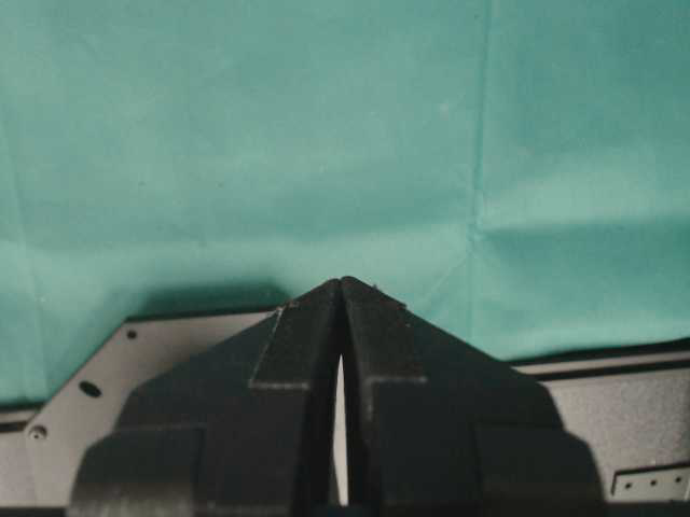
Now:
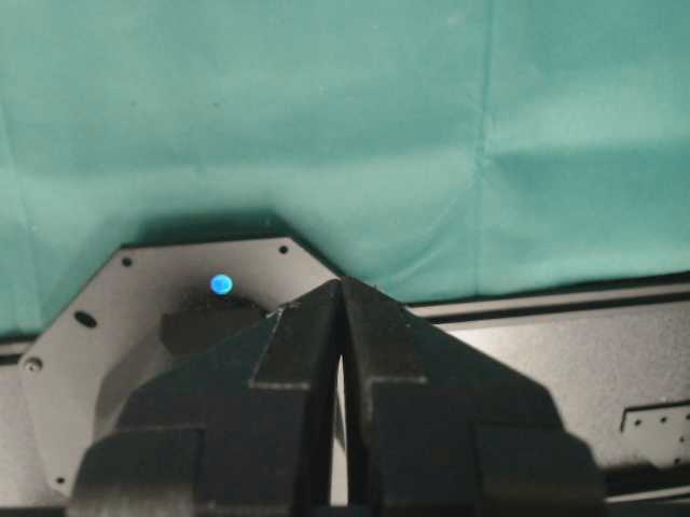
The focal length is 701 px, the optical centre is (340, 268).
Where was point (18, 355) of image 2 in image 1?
[24, 423]
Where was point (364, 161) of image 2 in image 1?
[362, 236]
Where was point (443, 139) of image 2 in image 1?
[438, 216]
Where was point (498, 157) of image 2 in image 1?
[490, 233]
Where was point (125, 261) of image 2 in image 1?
[130, 333]
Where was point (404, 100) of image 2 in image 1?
[400, 180]
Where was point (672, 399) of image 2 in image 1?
[662, 462]
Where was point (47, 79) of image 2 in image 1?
[59, 161]
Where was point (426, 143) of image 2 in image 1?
[421, 220]
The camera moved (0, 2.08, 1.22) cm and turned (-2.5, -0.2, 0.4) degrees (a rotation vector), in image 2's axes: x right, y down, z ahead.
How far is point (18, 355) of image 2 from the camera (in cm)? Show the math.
Same point in image 1: (24, 423)
Lens distortion: small
With the camera's turn undone = (24, 423) rotated by (2.5, 0.2, -0.4) degrees = (31, 393)
Disparity in y = 393 - 355 = 38 px
Pixels from centre = 393 - 268 = 125 px
Depth = (focal length · move down - pixels from centre · move ahead) / disparity = (701 · 2.08 - 125 · 1.22) / 38 = (1458.08 - 152.5) / 38 = 1305.58 / 38 = 34.4 cm
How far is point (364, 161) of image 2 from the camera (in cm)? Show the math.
Same point in image 1: (362, 236)
Lens distortion: small
With the camera's turn undone = (362, 236) rotated by (2.5, 0.2, -0.4) degrees = (364, 205)
Disparity in y = 205 - 161 = 44 px
Pixels from centre = 205 - 268 = -63 px
Depth = (focal length · move down - pixels from centre · move ahead) / disparity = (701 · 2.08 - (-63) · 1.22) / 44 = (1458.08 - (-76.86)) / 44 = 1534.94 / 44 = 34.9 cm
